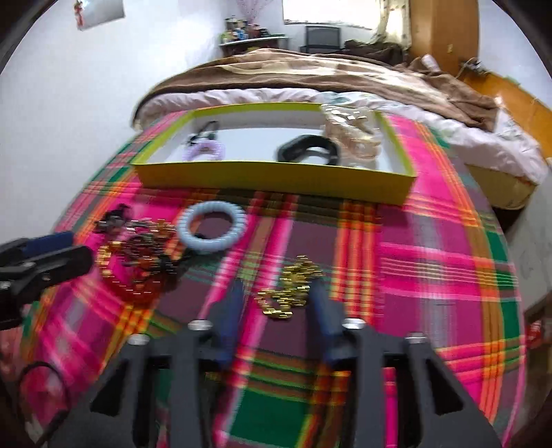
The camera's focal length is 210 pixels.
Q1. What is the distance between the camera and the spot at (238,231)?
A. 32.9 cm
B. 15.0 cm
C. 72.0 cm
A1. B. 15.0 cm

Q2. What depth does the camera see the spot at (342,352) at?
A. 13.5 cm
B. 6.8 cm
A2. B. 6.8 cm

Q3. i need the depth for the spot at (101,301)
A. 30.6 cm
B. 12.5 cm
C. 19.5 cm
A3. B. 12.5 cm

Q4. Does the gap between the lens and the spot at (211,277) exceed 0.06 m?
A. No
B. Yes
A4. B. Yes

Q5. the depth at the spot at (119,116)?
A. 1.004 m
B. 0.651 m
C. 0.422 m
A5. A. 1.004 m

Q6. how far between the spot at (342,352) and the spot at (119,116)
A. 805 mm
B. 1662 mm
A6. B. 1662 mm

